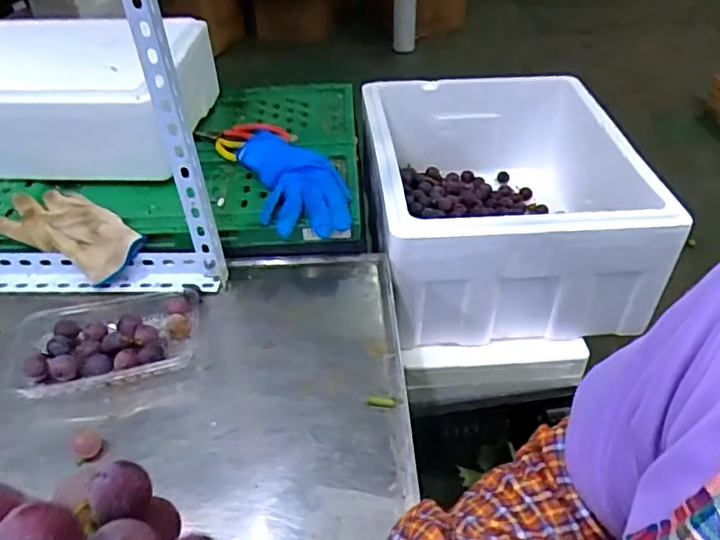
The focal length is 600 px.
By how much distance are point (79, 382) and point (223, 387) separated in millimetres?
137

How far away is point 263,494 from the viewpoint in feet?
1.685

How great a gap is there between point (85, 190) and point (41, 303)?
0.580 feet

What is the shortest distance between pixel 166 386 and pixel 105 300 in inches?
5.84

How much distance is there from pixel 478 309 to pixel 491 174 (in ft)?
1.191

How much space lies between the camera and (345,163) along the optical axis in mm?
825

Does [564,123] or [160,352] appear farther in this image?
[564,123]

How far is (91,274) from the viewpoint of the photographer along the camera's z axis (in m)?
0.691

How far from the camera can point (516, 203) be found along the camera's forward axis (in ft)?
3.307

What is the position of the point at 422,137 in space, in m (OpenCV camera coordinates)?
(0.106, -0.225, 1.026)

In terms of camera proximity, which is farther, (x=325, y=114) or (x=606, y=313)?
(x=325, y=114)

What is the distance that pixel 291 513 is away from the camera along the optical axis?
0.501 m

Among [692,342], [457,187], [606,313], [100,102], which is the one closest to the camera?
[692,342]

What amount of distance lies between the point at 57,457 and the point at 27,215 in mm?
318

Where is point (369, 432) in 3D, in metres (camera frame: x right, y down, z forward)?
(0.009, 0.149, 0.554)

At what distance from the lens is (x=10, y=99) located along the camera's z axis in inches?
28.91

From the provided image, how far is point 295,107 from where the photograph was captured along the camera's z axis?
0.912m

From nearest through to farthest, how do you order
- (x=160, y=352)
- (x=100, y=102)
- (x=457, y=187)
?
(x=160, y=352), (x=100, y=102), (x=457, y=187)

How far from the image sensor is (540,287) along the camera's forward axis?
0.771m

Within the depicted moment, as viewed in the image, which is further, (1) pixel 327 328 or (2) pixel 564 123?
(2) pixel 564 123

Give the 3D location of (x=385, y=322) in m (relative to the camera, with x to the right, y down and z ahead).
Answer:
(0.029, 0.059, 0.681)

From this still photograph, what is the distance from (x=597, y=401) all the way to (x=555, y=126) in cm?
77.1

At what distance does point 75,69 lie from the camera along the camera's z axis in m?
0.939
